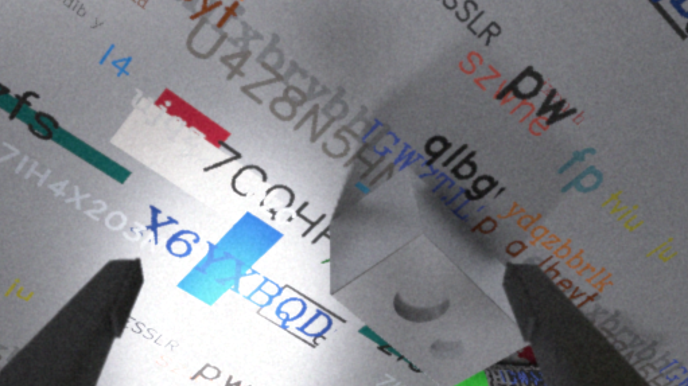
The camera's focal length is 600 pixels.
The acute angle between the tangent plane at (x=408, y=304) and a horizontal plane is 1°.
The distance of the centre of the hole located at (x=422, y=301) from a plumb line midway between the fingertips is 4.1 inches.
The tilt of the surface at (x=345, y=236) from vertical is 0°.
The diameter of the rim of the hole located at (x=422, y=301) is 1.0 inches.
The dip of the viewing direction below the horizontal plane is 57°.
